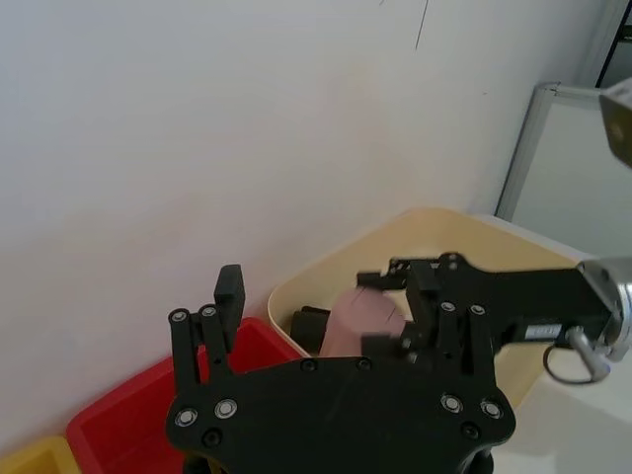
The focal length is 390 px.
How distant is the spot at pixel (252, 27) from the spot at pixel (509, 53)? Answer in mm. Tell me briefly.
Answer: 466 millimetres
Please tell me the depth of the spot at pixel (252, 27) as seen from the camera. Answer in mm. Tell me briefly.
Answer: That's 267 millimetres.
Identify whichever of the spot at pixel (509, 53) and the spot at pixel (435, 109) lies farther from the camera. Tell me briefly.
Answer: The spot at pixel (509, 53) is deeper.
